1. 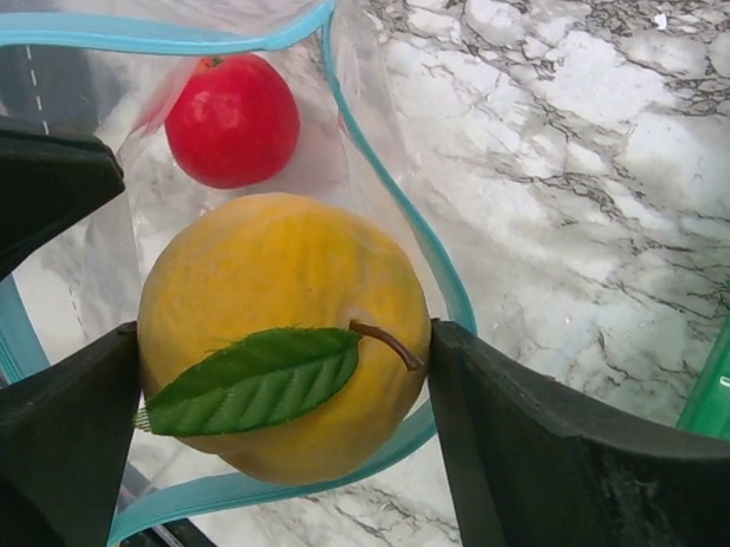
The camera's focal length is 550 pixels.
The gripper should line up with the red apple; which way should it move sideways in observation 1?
left
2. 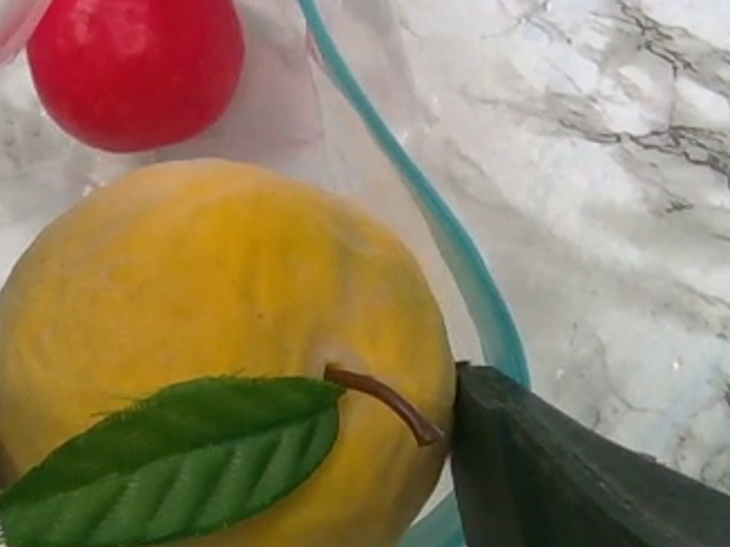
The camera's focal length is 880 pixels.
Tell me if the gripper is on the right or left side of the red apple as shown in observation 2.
right
